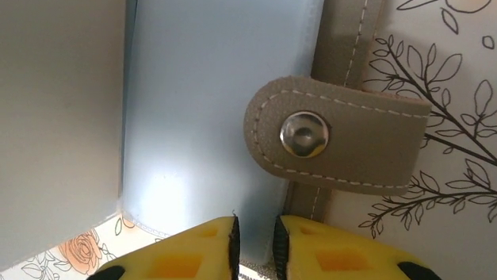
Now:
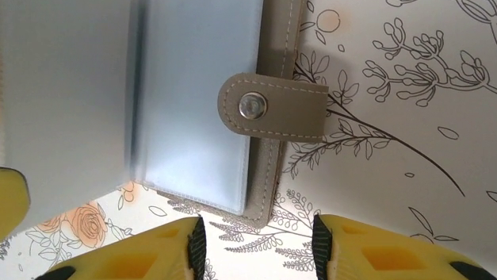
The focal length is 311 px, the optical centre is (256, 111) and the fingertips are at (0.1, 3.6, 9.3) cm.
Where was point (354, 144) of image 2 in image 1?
[490, 203]
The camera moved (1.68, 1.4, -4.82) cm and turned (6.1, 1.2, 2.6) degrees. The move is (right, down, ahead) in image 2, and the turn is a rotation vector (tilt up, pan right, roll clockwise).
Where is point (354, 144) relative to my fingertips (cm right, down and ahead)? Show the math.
In image 1: (490, 203)
Lens distortion: small
Corrected for the turn = (490, 203) rotated by (-6.1, -1.2, -2.6) degrees = (493, 228)
Shift in x = 493 − 354 = 139 px
Pixels from centre = 493 − 256 = 237 px
Depth = (focal length × move right − pixels from centre × move ahead) ÷ shift = (311 × 1.68 − 237 × (-4.82)) ÷ 139 = (522.48 − (-1142.34)) ÷ 139 = 1664.82 ÷ 139 = 12.0 cm
Right of the camera = (x − centre x) × depth ÷ focal length = (354 − 256) × 12.0 ÷ 311 = 3.8 cm
Down from the camera = (y − centre y) × depth ÷ focal length = (144 − 111) × 12.0 ÷ 311 = 1.3 cm
From the fingertips = (right, down, depth) − fingertips = (3.8, 1.3, 12.0) − (0.1, 3.6, 9.3) = (3.7, -2.3, 2.7) cm
If I closed now, would that point be between the fingertips? no
